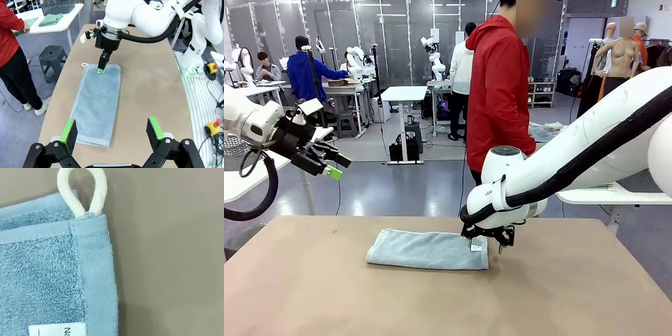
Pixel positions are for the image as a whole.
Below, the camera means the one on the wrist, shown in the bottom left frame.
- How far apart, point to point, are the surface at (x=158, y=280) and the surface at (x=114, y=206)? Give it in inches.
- Approximately 1.8 inches.
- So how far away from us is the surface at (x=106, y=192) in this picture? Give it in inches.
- Approximately 5.6 inches.
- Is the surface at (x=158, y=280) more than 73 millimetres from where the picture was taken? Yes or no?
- Yes.
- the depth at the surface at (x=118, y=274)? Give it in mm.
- Approximately 149 millimetres.
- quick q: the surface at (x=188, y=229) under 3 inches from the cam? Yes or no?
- No.
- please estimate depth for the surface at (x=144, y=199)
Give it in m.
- Approximately 0.142 metres.
